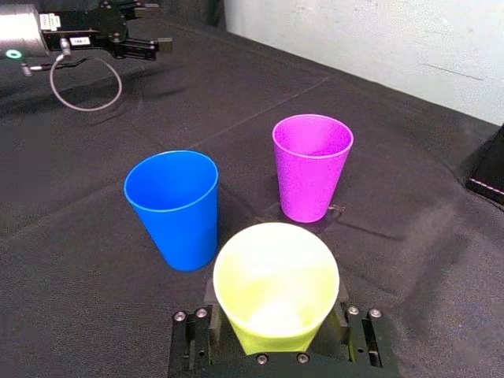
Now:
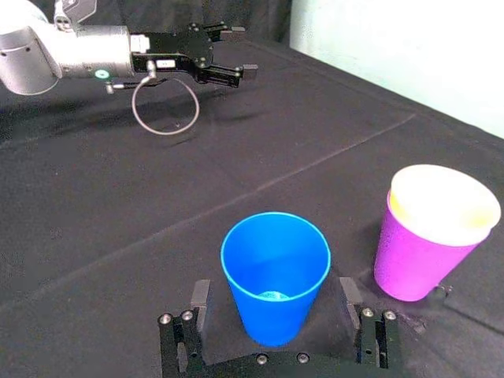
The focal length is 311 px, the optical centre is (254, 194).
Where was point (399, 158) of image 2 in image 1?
hidden
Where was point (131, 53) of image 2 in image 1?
[42, 31]
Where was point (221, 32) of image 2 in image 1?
[135, 9]
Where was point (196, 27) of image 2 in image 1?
[108, 5]
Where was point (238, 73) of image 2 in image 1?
[152, 46]
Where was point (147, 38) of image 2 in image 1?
[57, 17]
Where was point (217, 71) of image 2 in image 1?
[132, 45]
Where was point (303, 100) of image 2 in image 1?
[228, 73]
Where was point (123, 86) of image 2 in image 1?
[41, 67]
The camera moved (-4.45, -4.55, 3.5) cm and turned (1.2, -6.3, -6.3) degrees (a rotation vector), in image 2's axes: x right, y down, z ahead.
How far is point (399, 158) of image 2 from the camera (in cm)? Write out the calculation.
Same point in image 1: hidden, so can't triangulate
Depth by eye ≈ 38.7 cm
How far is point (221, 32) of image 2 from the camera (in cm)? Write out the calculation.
Same point in image 1: (135, 9)
Lens distortion: small
Without the rotation = (135, 9) rotated by (-1.2, 6.3, 6.3) degrees = (193, 14)
Disparity in x = 193 - 221 = -28 px
Pixels from centre = 193 - 254 = -61 px
Depth = (focal length × move right - pixels from centre × move ahead) / disparity = (311 × (-4.45) - (-61) × 3.5) / (-28) = (-1383.95 - (-213.5)) / (-28) = -1170.45 / (-28) = 41.8 cm
